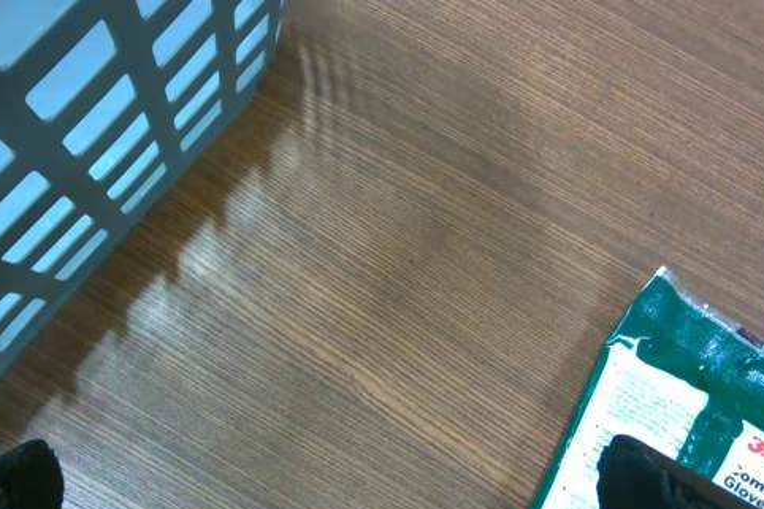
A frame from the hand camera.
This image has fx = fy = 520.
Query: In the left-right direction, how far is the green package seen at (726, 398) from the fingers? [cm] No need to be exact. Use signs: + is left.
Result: -20
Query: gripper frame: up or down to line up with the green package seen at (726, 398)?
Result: down
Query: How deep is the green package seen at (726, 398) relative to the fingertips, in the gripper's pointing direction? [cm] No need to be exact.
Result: 13
